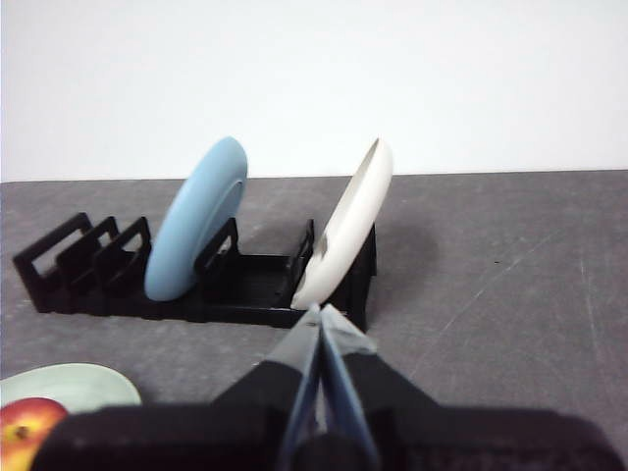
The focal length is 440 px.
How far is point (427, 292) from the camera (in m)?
0.497
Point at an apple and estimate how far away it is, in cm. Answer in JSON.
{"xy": [26, 419], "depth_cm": 30.7}
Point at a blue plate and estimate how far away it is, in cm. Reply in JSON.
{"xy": [208, 198], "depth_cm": 40.5}
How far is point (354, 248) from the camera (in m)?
0.375
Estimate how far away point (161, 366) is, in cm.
43.3
